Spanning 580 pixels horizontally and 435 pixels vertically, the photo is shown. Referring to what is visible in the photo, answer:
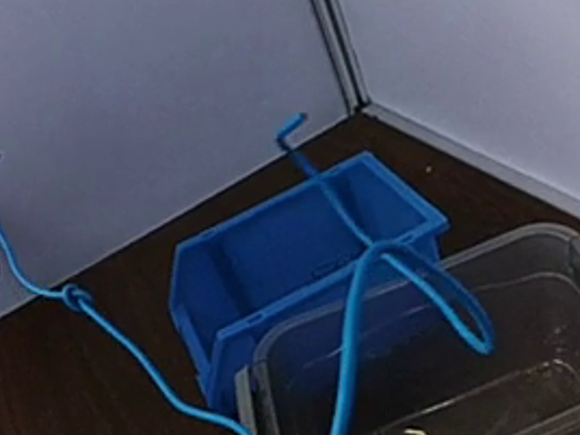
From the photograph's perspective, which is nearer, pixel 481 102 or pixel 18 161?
pixel 481 102

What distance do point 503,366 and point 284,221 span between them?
0.816 feet

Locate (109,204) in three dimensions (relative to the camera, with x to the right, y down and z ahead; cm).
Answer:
(-23.8, -1.4, 95.6)

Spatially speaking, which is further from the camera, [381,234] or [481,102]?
[481,102]

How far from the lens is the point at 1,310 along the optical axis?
930 millimetres

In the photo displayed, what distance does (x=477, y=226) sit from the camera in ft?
2.45

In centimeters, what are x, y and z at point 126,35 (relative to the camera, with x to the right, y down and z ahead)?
(-20.5, -22.3, 88.2)

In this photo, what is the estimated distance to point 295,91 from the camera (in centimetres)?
102.7

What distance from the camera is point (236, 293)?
2.339ft

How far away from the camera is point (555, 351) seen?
1.816ft

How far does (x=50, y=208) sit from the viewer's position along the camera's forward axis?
92.0cm

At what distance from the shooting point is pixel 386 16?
0.88 meters

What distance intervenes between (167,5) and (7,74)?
0.22 m

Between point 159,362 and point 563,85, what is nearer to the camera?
point 563,85

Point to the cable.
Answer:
(353,343)

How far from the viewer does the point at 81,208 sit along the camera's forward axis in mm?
940

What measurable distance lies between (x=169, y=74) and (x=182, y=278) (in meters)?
0.35

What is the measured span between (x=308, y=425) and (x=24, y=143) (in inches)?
21.26
